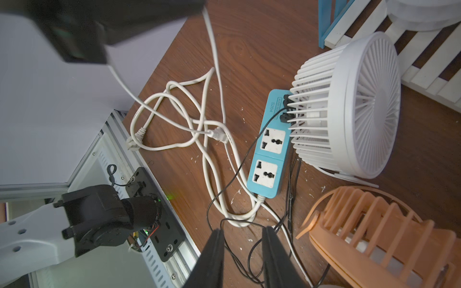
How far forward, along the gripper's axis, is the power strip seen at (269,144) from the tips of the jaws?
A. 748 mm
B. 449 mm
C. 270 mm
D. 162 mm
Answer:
D
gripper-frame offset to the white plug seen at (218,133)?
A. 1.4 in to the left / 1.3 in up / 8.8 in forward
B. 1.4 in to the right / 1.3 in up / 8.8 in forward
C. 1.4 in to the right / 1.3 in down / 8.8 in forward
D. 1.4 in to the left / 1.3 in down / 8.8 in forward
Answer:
D
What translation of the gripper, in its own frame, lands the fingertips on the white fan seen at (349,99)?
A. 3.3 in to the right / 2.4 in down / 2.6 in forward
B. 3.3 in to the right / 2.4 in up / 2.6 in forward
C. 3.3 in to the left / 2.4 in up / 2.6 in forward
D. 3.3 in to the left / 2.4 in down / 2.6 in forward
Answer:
B
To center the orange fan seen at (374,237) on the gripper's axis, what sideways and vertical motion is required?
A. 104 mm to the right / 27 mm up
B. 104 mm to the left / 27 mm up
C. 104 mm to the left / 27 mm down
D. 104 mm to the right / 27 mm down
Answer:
D
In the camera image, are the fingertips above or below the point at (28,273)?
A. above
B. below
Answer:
A
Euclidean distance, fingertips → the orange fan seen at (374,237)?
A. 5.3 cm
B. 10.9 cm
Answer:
B
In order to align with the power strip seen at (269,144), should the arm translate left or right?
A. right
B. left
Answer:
A
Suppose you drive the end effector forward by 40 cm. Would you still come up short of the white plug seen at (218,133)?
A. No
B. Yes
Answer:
A
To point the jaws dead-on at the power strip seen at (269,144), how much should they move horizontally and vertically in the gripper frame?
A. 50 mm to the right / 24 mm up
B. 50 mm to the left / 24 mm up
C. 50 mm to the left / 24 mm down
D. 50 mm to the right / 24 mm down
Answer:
D
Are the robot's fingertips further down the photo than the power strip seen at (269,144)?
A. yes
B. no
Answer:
A
